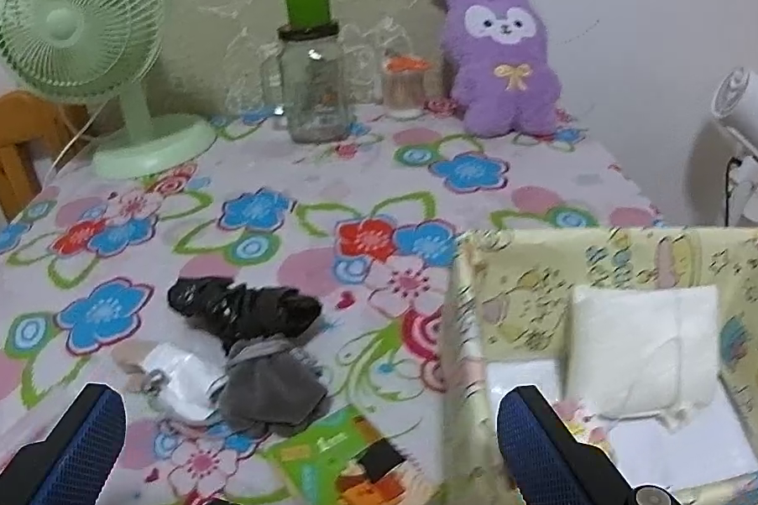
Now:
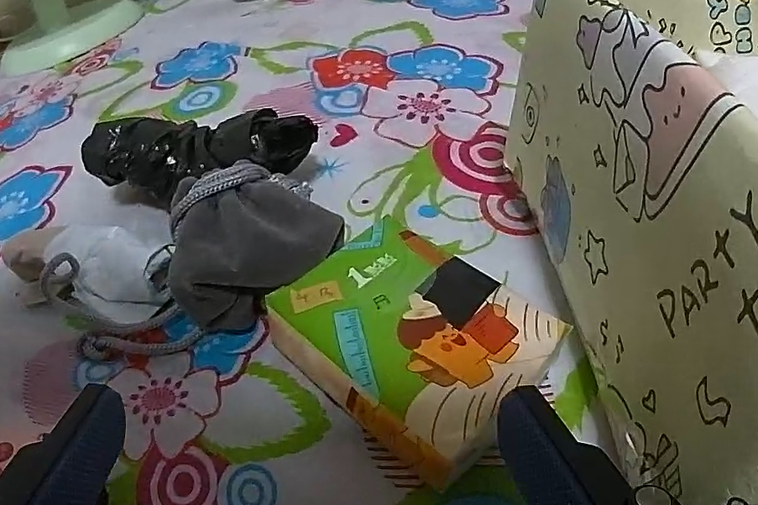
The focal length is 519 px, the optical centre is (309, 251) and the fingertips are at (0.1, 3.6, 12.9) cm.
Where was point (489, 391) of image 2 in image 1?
out of view
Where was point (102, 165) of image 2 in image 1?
[181, 308]
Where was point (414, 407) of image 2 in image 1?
out of view
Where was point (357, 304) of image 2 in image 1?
[317, 461]
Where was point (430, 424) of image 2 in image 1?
out of view
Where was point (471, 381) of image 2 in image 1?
out of view
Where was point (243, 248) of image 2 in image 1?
[264, 398]
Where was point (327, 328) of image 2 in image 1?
[298, 472]
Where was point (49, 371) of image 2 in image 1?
[137, 440]
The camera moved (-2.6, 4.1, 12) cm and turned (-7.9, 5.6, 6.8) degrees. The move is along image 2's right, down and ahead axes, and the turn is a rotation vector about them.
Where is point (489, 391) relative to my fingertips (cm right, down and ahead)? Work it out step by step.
In image 1: out of view, so can't triangulate
Depth ≈ 11.7 cm
Right of the camera ≈ 4.4 cm
Down from the camera ≈ 3.4 cm
Offset = (right, down, depth) - fingertips = (4.4, 3.4, 11.7) - (0.1, 3.6, 12.9) = (4.3, -0.2, -1.2) cm
Would the fingertips close on that exact spot? maybe
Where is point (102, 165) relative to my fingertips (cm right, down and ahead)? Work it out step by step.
In image 1: (181, 308)
Lens distortion: too large to triangulate
Depth ≈ 20.6 cm
Right of the camera ≈ -8.8 cm
Down from the camera ≈ -3.6 cm
Offset = (right, down, depth) - fingertips = (-8.8, -3.6, 20.6) - (0.1, 3.6, 12.9) = (-8.9, -7.2, 7.7) cm
Would the fingertips close on that exact spot? no
